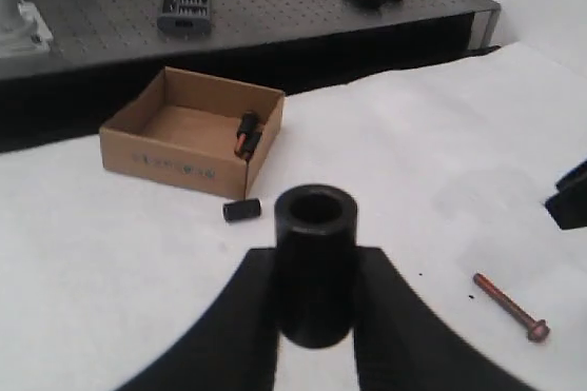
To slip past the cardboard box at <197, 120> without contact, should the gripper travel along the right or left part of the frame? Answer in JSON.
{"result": "right"}

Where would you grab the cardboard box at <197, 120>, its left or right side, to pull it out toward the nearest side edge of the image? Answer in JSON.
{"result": "left"}

